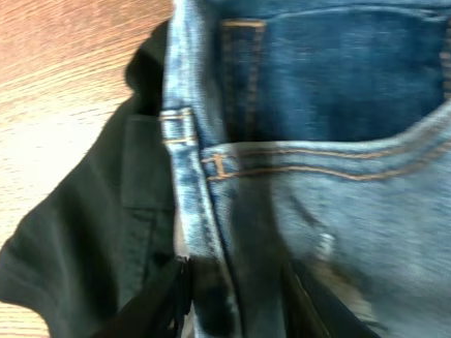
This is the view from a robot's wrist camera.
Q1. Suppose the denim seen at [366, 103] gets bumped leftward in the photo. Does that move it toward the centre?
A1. yes

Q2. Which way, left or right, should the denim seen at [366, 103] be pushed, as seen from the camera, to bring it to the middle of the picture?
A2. left

